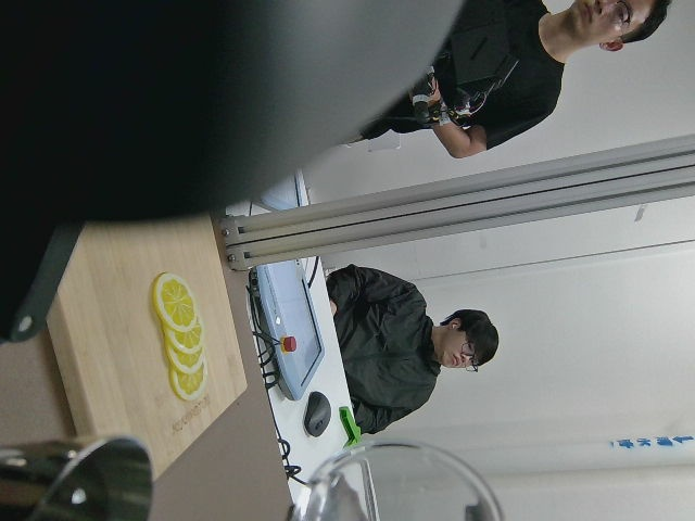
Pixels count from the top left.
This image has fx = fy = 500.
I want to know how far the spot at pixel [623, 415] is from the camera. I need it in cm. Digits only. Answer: 251.6
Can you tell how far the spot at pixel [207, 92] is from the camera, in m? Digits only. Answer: 0.093
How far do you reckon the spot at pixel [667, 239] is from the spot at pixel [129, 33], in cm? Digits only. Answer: 269.7
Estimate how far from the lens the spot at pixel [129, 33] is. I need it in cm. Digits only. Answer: 8.7
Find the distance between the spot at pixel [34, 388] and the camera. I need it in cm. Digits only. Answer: 34.3
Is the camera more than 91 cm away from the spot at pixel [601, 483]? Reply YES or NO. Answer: YES
